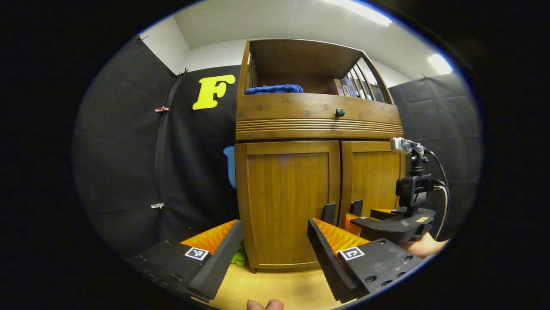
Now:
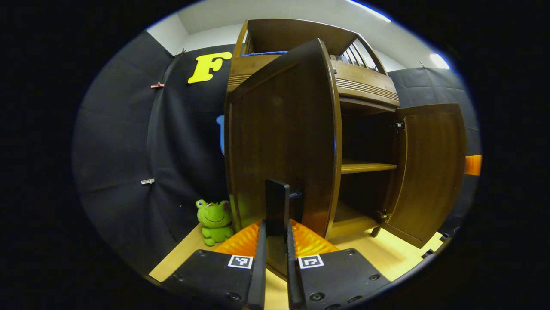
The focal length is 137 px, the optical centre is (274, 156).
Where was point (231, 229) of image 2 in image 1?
[243, 254]
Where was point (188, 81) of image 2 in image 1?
[193, 107]
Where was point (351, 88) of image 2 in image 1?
[358, 130]
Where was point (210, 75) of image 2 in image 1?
[215, 102]
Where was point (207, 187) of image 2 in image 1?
[215, 214]
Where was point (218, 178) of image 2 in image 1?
[226, 205]
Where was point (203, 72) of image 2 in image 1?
[208, 98]
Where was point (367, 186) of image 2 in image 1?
hidden
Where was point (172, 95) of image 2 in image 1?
[178, 121]
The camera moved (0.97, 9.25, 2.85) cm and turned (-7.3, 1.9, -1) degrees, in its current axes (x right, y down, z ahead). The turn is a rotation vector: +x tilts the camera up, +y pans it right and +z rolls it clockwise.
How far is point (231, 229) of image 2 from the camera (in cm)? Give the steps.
Same point in image 1: (243, 254)
Lens distortion: too large to triangulate
Estimated depth ~ 47.4 cm
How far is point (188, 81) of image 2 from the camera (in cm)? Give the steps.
Same point in image 1: (193, 107)
Lens distortion: too large to triangulate
Estimated depth ~ 65.4 cm
